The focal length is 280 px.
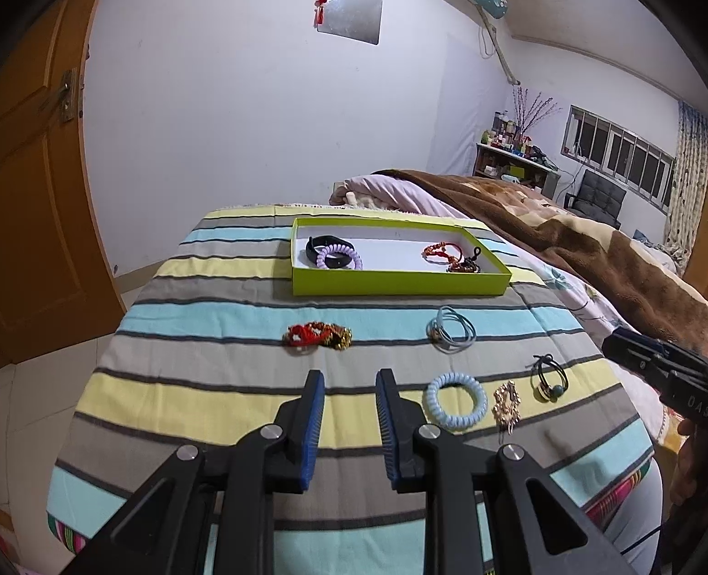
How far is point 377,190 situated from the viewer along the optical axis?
0.777 metres

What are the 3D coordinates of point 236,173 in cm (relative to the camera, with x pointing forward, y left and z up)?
(116.1, 54.8, 54.2)

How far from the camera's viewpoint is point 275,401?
0.623 ft

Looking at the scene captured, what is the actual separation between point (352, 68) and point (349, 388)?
5.198 ft

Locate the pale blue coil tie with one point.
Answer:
(455,400)

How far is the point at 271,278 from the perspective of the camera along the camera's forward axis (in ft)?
1.044

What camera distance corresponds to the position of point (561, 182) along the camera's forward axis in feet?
6.352

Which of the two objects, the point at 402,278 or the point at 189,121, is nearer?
the point at 402,278

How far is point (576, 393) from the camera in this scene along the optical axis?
21.2 cm

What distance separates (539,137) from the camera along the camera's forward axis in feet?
6.390

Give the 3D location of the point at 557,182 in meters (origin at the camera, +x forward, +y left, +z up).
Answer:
(1.963, -1.885, 1.006)

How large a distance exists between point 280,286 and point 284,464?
254 mm

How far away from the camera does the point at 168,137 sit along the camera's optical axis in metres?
0.867

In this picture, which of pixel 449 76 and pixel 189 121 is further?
pixel 449 76

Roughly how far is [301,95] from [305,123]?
0.517ft

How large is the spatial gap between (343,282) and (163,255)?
1.235 meters

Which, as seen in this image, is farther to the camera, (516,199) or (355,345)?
(516,199)

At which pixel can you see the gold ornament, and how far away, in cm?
(508,405), 20.2 cm

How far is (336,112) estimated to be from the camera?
1.284 m
